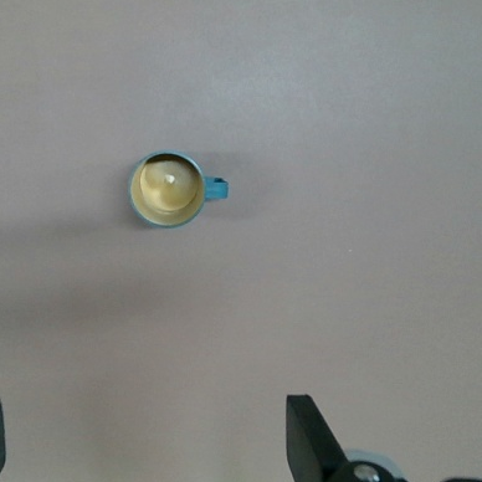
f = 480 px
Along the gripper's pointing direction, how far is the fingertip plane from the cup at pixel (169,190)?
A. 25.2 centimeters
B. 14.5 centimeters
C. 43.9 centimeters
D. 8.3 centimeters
C

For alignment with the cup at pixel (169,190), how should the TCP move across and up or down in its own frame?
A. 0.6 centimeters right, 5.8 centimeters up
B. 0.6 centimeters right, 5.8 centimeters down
A

